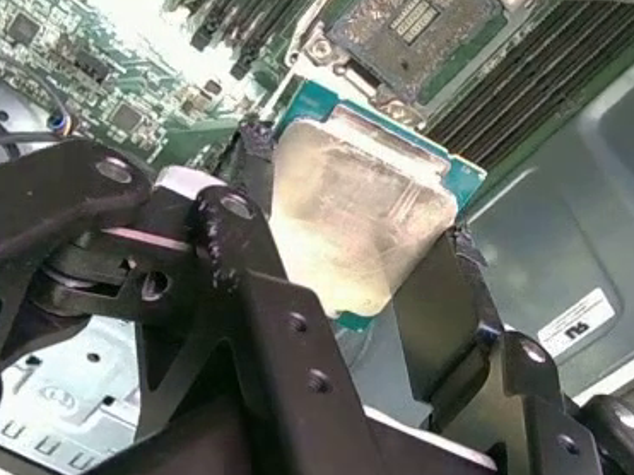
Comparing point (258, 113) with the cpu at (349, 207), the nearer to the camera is the cpu at (349, 207).
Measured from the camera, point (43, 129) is 330 mm away.
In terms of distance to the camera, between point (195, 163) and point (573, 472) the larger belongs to point (195, 163).
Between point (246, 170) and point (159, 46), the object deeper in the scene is point (159, 46).
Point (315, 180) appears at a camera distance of 142 mm.
